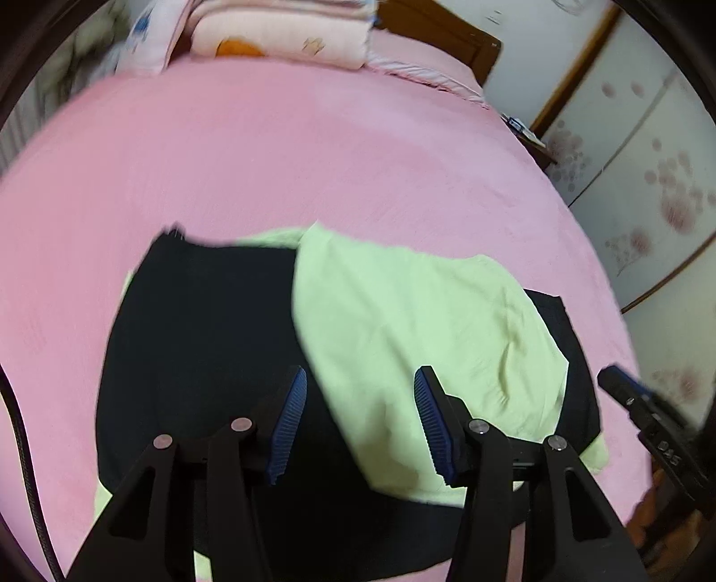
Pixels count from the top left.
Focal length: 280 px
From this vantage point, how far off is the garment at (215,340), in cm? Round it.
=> About 19 centimetres.
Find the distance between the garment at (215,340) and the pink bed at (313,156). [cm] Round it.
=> I'd say 30 centimetres.
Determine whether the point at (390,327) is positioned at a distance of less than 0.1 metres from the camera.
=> No
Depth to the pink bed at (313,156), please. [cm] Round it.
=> Around 36 centimetres.
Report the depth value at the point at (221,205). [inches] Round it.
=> About 11 inches from the camera.
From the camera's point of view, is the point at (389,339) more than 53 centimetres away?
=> No
